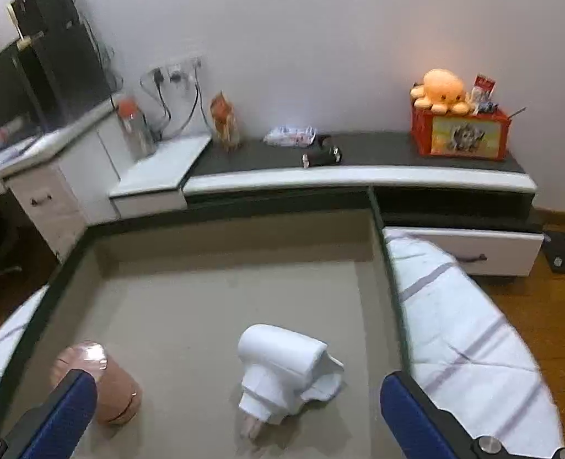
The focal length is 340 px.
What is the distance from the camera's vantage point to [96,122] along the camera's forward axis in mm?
1059

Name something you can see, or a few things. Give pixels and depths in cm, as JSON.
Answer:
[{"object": "white hair dryer", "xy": [287, 369], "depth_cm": 16.5}, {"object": "low dark-topped cabinet", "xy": [353, 165], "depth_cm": 103.2}, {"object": "pink cylindrical jar", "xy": [111, 385], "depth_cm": 17.6}]

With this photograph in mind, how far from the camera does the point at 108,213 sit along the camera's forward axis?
112.0 cm

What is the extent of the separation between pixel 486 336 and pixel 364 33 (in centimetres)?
111.6

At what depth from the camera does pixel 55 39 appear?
2.824ft

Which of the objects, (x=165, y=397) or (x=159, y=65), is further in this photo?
(x=159, y=65)

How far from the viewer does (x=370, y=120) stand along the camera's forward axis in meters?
1.217

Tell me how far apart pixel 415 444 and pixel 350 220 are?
0.217 meters

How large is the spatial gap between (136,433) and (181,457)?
0.039 meters

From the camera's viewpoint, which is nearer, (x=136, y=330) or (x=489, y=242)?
(x=136, y=330)

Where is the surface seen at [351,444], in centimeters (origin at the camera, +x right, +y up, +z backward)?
(4.5, -12.3, -16.8)

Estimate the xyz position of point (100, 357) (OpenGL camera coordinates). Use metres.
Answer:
(-0.114, -0.079, -0.180)

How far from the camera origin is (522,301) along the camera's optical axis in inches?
38.59

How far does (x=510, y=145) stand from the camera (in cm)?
112.9

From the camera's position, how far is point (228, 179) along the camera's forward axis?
107.9 centimetres

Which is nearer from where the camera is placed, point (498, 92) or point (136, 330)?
point (136, 330)

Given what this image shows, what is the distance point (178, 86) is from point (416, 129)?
887mm

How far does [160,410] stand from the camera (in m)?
0.198
